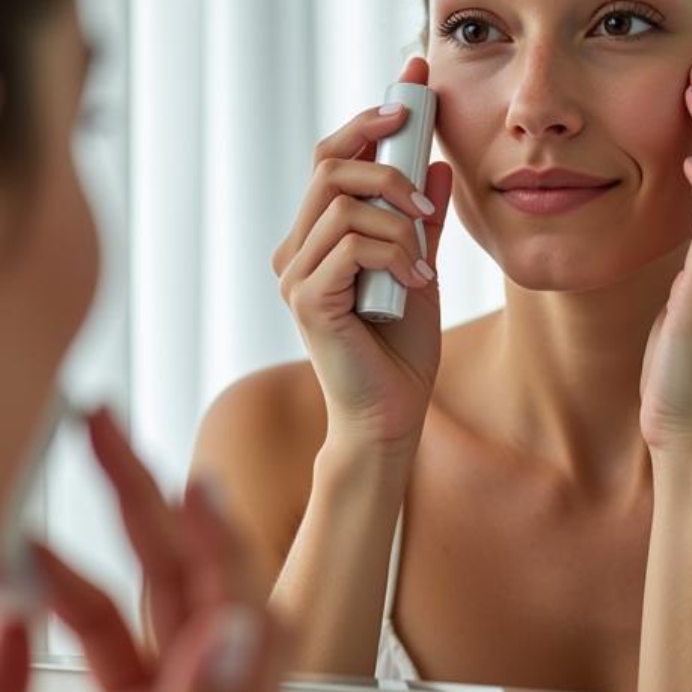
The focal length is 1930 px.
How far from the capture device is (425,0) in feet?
3.11

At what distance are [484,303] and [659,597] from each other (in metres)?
0.16

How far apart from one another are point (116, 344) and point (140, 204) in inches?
3.1

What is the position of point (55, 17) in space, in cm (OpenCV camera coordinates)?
(-7, -8, 46)

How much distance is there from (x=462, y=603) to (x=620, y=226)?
0.65 feet

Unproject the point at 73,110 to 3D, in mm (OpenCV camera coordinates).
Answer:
(-70, -60, 489)

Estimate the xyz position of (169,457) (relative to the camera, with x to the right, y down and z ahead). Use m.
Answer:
(-0.09, 0.06, 1.03)

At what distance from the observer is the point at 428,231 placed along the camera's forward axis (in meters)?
0.93

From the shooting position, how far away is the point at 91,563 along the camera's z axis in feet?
3.37

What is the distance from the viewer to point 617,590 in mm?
915

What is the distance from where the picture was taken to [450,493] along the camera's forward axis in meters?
0.95

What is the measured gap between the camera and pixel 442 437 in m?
0.95

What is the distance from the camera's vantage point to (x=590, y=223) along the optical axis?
0.91 metres

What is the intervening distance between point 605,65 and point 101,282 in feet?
1.42

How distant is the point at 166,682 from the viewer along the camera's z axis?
0.49 metres

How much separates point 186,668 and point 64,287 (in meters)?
0.10

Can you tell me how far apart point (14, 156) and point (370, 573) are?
0.53m

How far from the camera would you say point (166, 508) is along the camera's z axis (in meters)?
0.61
